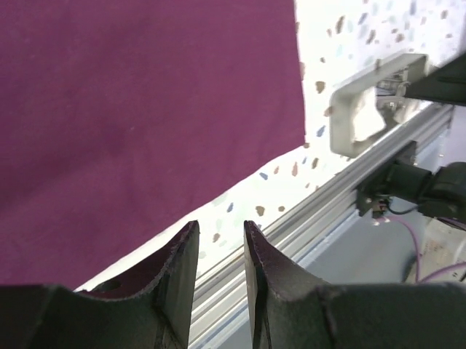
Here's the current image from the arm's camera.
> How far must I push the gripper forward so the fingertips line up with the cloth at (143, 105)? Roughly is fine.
0.09 m
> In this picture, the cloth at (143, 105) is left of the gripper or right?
left
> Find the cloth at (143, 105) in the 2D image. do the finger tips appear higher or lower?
lower
